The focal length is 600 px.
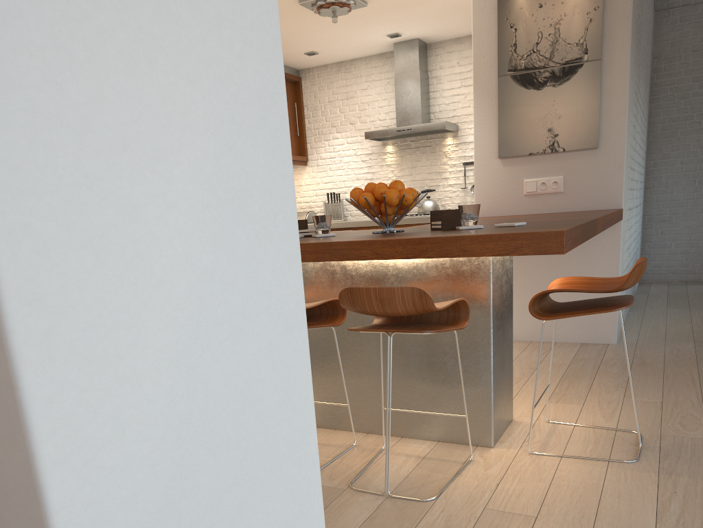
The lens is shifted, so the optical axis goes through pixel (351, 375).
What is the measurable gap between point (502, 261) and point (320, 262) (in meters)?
0.80

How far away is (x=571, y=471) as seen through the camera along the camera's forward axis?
2.30 metres

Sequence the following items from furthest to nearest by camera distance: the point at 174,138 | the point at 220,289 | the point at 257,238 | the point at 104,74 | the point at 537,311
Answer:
the point at 537,311
the point at 257,238
the point at 220,289
the point at 174,138
the point at 104,74

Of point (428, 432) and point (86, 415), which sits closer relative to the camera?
point (86, 415)

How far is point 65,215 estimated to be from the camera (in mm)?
513

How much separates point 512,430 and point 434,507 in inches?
32.1

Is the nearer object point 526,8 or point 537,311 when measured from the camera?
point 537,311

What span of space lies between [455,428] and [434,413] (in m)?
0.21

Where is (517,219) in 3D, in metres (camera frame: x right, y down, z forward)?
(0.89, -0.84, 3.22)

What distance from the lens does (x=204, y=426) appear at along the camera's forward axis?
687mm

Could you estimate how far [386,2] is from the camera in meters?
5.38

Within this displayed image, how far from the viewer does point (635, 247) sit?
5701 mm

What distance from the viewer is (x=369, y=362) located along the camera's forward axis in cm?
274

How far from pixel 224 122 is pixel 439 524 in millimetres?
1581

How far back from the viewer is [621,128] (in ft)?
12.6

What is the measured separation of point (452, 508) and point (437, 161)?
5.92m

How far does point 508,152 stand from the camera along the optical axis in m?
4.17

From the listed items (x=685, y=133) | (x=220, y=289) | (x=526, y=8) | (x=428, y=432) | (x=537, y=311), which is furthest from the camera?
(x=685, y=133)

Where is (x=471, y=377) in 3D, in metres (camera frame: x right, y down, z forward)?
(0.51, 0.01, 2.53)

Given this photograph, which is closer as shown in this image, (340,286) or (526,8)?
(340,286)

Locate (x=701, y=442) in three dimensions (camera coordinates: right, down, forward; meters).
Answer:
(1.45, 0.28, 2.48)

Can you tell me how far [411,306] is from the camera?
2.02 metres

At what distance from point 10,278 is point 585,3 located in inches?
170
